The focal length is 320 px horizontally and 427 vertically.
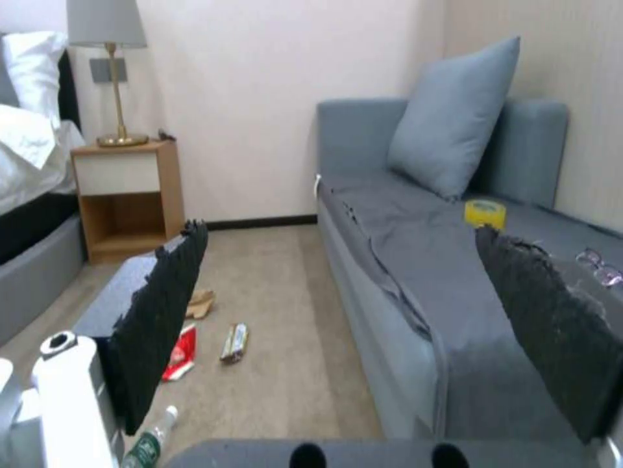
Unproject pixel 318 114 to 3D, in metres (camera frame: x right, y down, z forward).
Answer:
(0.041, -0.502, 1.763)

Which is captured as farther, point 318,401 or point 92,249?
point 92,249

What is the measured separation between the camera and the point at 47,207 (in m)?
1.344

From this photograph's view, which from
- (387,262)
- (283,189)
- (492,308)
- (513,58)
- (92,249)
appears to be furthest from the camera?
(283,189)

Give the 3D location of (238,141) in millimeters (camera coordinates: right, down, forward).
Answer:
(-432, -413, 1865)

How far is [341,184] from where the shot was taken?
1417 mm

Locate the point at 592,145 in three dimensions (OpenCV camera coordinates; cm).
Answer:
(91.7, -21.7, 102.4)

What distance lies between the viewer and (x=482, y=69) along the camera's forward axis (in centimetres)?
118.4

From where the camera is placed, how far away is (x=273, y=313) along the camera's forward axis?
4.045 ft

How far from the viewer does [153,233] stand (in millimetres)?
1714

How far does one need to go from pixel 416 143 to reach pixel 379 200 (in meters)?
0.382

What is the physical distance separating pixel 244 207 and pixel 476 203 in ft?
4.347

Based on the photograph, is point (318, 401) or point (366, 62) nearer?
point (318, 401)

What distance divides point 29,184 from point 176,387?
2.902 feet

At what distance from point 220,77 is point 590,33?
1618 mm

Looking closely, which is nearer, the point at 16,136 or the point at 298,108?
the point at 16,136

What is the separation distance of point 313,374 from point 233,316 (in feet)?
1.332

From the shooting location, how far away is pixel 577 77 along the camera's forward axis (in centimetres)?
106.7

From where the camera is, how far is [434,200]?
3.887ft

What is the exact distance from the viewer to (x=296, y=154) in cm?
192.3

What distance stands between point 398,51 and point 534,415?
167.3 cm

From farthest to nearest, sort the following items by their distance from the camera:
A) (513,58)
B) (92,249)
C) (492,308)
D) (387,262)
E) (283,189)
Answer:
1. (283,189)
2. (92,249)
3. (513,58)
4. (387,262)
5. (492,308)

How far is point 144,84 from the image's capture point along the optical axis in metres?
1.738
